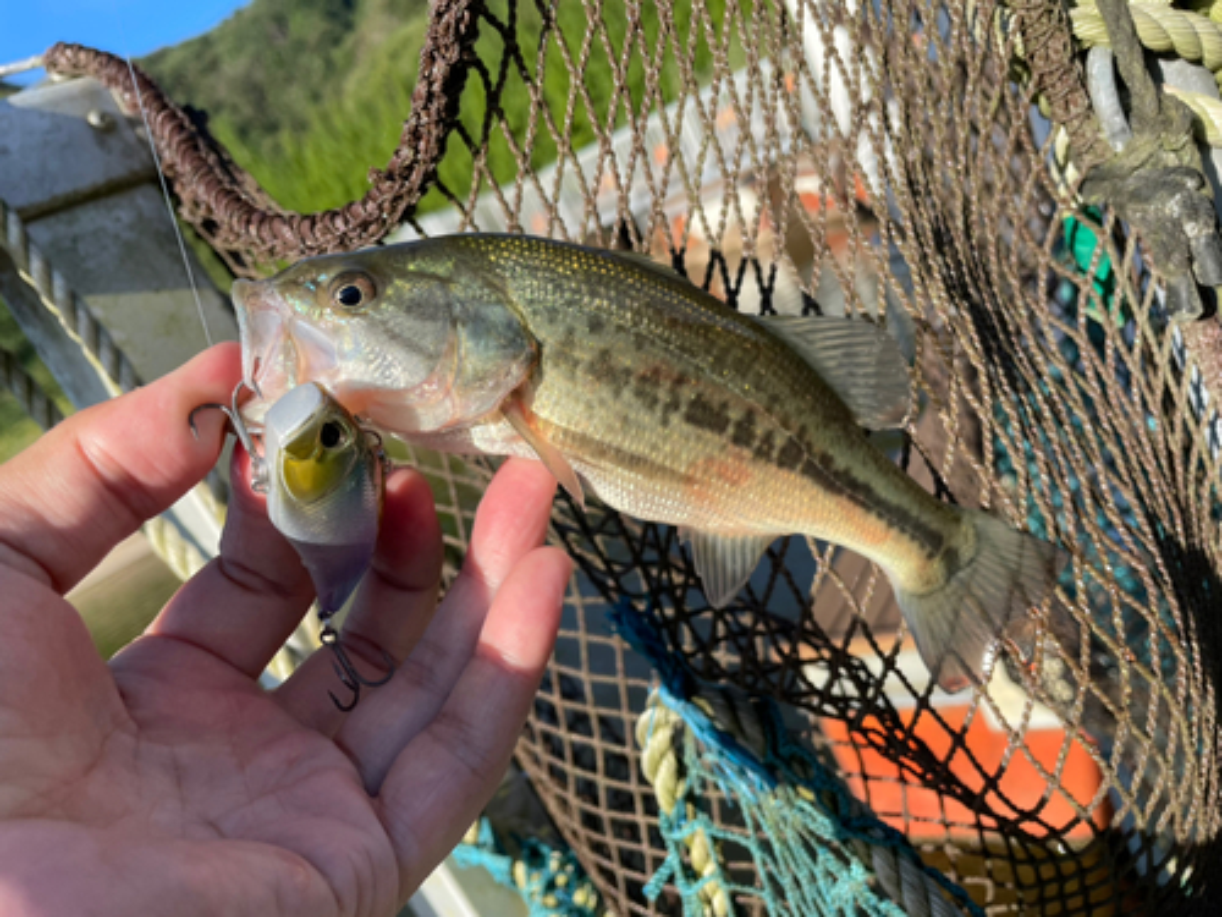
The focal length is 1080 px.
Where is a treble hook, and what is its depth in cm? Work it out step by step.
Position in the image: (238, 429)
Edge pixels: (218, 402), (262, 482)
Size in the image = √((262 - 218)² + (482 - 402)²) = 91 px
True size ≈ 2.0 cm
Distance = focal length × true size / size in the image = 1080 × 2.0 / 91 = 23.7 cm
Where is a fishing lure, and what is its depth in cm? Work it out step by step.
Position in the image: (321, 500)
Edge pixels: (292, 390), (370, 685)
Size in the image = √((370 - 292)² + (685 - 390)²) = 305 px
True size ≈ 6.2 cm
Distance = focal length × true size / size in the image = 1080 × 6.2 / 305 = 22.0 cm
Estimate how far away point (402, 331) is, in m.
0.237
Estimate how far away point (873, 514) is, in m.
0.276
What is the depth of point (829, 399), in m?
0.267
